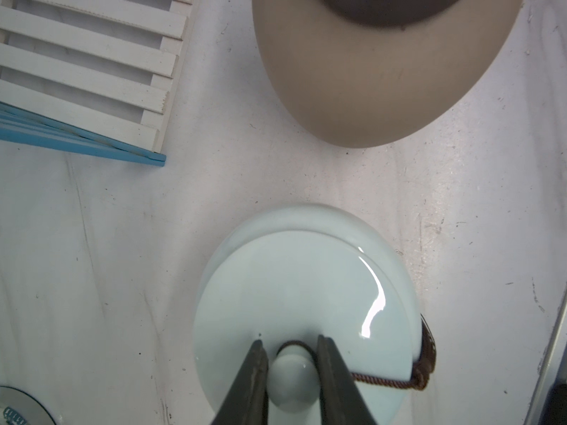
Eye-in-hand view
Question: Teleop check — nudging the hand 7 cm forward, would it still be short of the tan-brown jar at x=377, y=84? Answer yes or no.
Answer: no

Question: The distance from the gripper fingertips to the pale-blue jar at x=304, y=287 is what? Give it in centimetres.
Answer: about 2.5 cm

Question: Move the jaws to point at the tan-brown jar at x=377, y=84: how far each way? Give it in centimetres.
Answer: right by 3.6 cm, then up by 8.8 cm

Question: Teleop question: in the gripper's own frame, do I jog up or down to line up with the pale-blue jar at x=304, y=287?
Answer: up

